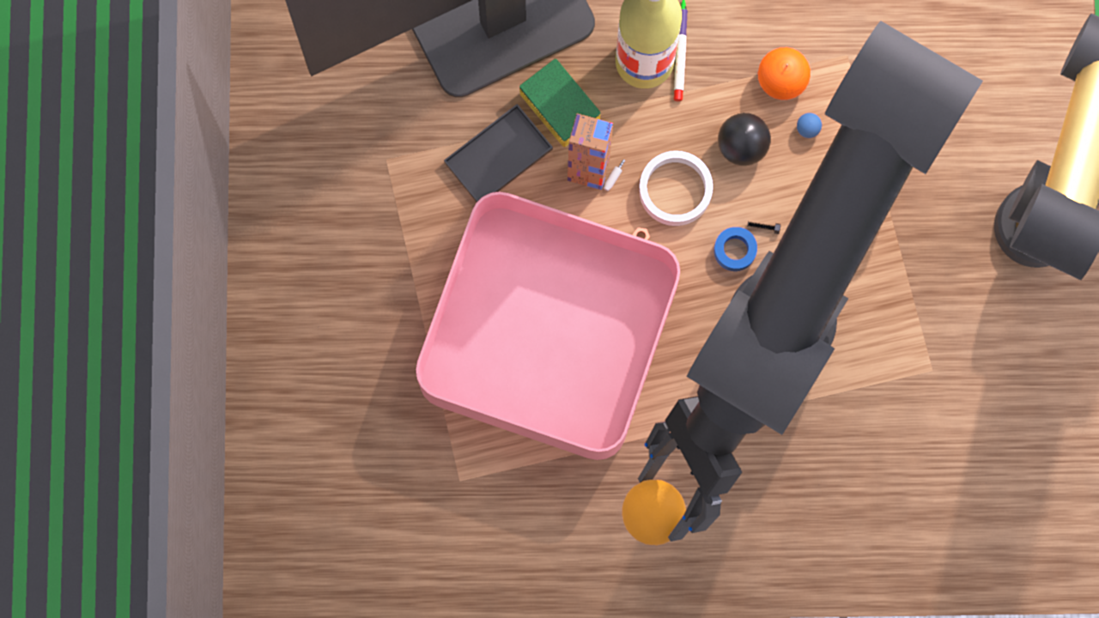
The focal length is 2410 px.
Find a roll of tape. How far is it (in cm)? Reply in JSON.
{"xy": [686, 160], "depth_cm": 308.1}
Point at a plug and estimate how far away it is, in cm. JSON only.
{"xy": [613, 176], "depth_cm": 308.2}
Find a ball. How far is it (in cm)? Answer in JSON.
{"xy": [809, 125], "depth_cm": 307.4}
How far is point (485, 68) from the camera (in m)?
3.111
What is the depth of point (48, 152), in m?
3.881
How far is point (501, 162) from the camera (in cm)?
309.3
